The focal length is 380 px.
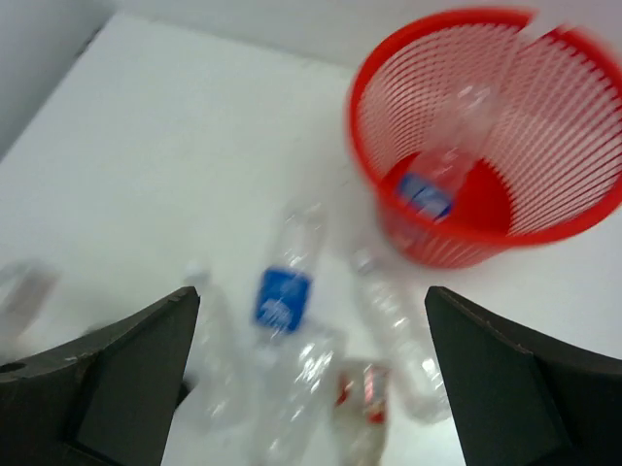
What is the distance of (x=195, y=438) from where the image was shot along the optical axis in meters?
0.458

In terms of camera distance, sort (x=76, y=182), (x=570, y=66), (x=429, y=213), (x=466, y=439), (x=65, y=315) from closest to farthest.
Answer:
(x=466, y=439)
(x=570, y=66)
(x=429, y=213)
(x=65, y=315)
(x=76, y=182)

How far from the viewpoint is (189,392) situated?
1.562 ft

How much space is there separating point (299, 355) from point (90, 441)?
1.354 feet

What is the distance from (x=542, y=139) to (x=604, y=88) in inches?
3.45

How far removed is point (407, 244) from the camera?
45.6 centimetres

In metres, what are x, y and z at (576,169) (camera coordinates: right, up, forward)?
(0.260, 0.066, 0.377)

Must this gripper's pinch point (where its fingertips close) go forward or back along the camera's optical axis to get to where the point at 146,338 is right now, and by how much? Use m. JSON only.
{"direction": "back", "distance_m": 0.044}

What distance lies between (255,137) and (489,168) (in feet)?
1.143

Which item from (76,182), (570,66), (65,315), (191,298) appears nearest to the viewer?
(191,298)

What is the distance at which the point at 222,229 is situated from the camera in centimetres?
55.0

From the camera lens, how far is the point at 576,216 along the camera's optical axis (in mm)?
302

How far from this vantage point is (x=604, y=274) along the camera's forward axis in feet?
1.552

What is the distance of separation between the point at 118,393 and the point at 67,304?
0.541 metres

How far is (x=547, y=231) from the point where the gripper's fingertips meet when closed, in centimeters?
23.4

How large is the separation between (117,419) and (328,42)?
0.624 meters

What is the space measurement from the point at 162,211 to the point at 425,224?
0.414 meters

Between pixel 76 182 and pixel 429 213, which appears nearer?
pixel 429 213

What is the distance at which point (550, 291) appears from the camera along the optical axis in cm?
47.2

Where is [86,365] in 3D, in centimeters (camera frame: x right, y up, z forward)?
(-4.8, -2.7, 7.9)

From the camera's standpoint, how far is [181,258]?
1.772 ft

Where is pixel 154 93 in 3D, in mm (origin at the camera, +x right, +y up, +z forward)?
(-278, 245, 653)

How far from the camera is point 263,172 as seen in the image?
0.576 m

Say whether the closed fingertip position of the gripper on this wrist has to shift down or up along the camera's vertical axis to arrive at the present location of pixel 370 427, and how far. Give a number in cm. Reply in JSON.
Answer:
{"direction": "down", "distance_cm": 18.1}

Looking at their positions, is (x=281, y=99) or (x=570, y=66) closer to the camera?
(x=570, y=66)

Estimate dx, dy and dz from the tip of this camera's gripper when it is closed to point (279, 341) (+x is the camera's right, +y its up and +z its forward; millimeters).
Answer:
(-44, -111, 338)

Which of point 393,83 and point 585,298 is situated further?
point 585,298
